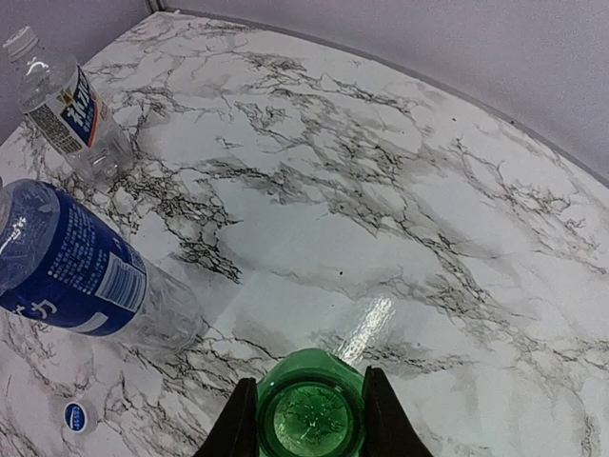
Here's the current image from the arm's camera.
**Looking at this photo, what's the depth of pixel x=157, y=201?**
313mm

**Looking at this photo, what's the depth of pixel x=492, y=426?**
188mm

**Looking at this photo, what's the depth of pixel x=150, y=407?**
220mm

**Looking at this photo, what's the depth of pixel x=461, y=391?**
205mm

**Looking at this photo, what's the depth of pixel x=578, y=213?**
260mm

